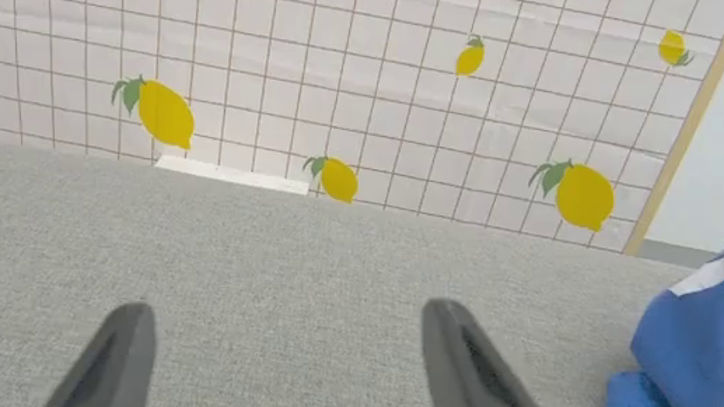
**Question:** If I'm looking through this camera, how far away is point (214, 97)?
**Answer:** approx. 35.8 inches

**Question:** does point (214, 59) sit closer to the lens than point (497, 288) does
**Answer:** no

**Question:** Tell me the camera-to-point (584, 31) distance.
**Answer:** approx. 34.5 inches

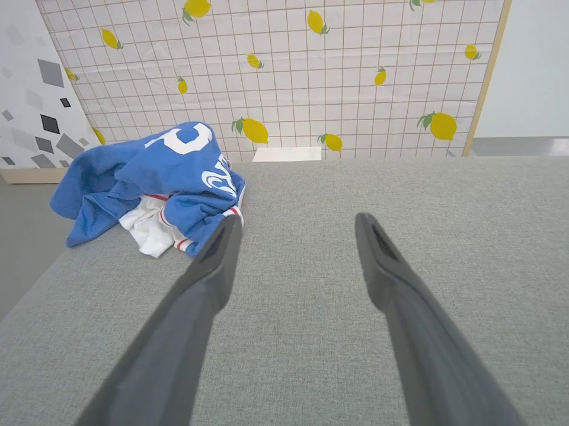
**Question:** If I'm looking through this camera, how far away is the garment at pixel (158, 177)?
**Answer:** approx. 11.4 inches

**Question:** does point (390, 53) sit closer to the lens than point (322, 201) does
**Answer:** no

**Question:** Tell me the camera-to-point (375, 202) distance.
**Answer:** approx. 13.0 inches

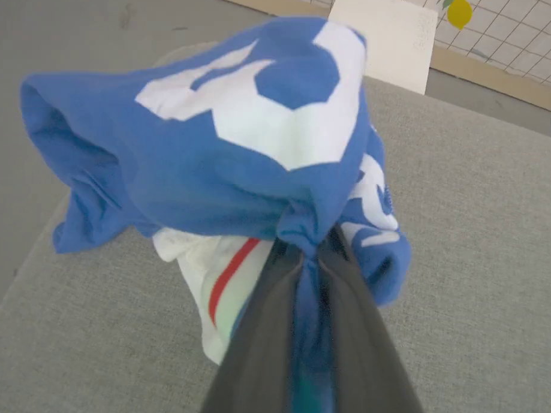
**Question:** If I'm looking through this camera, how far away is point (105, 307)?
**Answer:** approx. 7.3 inches

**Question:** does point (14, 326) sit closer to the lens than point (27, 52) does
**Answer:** yes

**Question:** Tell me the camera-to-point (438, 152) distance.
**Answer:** approx. 8.4 inches

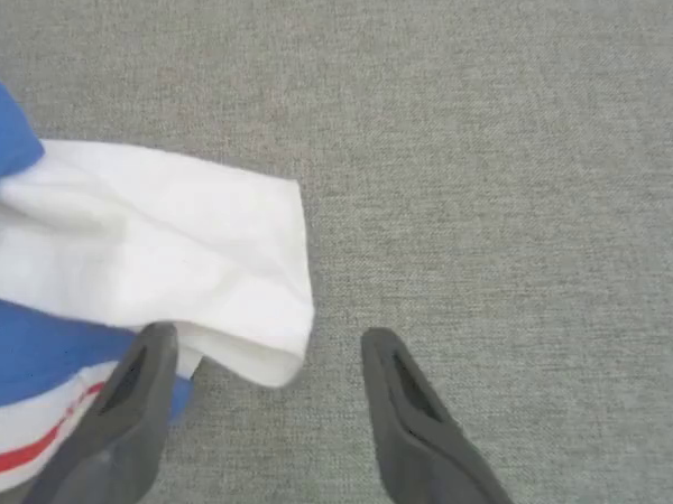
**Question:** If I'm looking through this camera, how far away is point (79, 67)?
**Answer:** approx. 7.5 inches

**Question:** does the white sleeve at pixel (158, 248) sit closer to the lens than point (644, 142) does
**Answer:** yes

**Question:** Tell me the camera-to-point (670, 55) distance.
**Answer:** approx. 7.7 inches

